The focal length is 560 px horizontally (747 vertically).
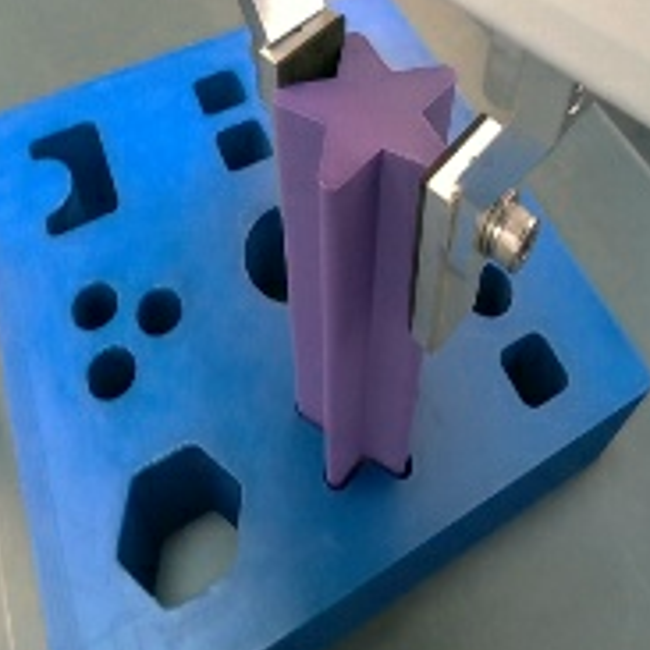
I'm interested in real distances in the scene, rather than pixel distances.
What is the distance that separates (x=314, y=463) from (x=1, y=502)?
5.60 inches

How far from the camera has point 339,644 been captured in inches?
8.33

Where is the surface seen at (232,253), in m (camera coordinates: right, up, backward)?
(-0.038, 0.022, -0.235)

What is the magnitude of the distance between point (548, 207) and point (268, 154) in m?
0.165

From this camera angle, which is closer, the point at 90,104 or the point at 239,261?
the point at 239,261

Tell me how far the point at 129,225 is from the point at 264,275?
0.062 meters

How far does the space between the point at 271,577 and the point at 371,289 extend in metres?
0.081

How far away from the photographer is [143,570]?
0.675ft

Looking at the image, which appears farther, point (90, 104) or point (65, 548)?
point (90, 104)

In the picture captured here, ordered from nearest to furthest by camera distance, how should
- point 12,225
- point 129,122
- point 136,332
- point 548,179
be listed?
point 136,332, point 12,225, point 129,122, point 548,179

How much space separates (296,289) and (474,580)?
130mm

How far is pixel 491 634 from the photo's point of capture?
21.4cm

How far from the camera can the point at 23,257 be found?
9.09 inches

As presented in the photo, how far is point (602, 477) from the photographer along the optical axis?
0.803 ft

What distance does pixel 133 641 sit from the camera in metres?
0.166

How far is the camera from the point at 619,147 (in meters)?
0.345

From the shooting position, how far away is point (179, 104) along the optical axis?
27.5cm

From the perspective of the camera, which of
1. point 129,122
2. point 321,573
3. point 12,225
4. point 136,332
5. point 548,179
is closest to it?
point 321,573

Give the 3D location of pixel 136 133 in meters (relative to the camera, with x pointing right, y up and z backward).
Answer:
(-0.088, 0.067, -0.266)

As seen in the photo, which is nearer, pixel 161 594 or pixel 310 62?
pixel 310 62

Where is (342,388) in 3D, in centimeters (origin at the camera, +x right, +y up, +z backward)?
(0.5, -1.4, -15.5)

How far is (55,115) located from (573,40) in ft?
0.843

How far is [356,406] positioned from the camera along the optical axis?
16.6 centimetres
